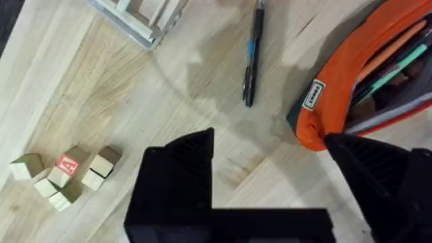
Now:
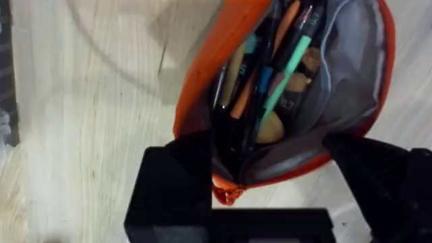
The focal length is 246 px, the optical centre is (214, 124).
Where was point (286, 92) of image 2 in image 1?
[388, 83]
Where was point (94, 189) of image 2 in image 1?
[186, 110]
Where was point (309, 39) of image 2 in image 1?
[427, 47]
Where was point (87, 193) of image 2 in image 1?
[178, 112]
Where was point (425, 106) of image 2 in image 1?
out of view
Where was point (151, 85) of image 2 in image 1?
[286, 41]
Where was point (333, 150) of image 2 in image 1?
on the gripper
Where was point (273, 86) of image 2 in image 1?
[387, 72]
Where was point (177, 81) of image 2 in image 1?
[307, 46]
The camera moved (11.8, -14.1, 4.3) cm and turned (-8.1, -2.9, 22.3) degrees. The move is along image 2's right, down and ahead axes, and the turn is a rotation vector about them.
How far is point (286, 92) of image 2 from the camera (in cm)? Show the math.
In image 1: (388, 83)
Lens distortion: small
Corrected for the turn = (388, 83) rotated by (8.1, 2.9, -22.3) degrees = (379, -28)
Parallax in y = -28 - 92 = -120 px
Pixels from centre = -28 - 124 = -152 px
Depth = (focal length * move down - pixels from centre * move ahead) / parallax = (246 * (-14.1) - (-152) * 4.3) / (-120) = (-3468.6 - (-653.6)) / (-120) = -2815 / (-120) = 23.5 cm
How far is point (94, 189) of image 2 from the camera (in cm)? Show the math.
In image 1: (186, 110)
Lens distortion: small
Corrected for the turn = (186, 110) rotated by (8.1, 2.9, -22.3) degrees = (188, 85)
Parallax in y = 85 - 189 = -104 px
Pixels from centre = 85 - 124 = -39 px
Depth = (focal length * move down - pixels from centre * move ahead) / parallax = (246 * (-14.1) - (-39) * 4.3) / (-104) = (-3468.6 - (-167.7)) / (-104) = -3300.9 / (-104) = 31.7 cm
